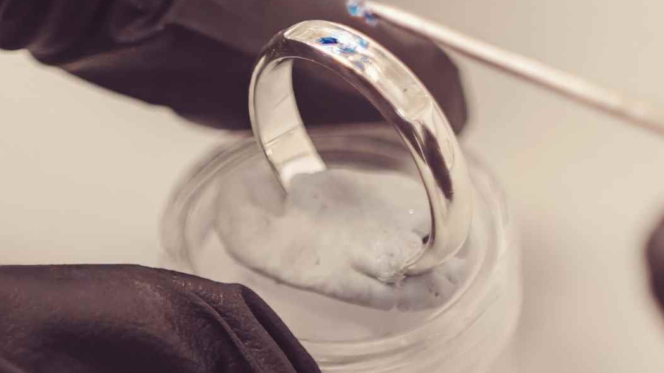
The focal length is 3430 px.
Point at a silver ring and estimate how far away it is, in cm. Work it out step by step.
Position in the image: (387, 104)
Endpoints: (269, 44), (473, 212)
Apparent span = sqrt((473 - 269)^2 + (212 - 44)^2) = 264 px
True span ≈ 1.9 cm
Depth = focal length * true span / apparent span = 3430 * 1.9 / 264 = 24.7 cm
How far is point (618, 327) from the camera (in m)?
0.268
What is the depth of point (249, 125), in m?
0.259
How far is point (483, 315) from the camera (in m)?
0.253
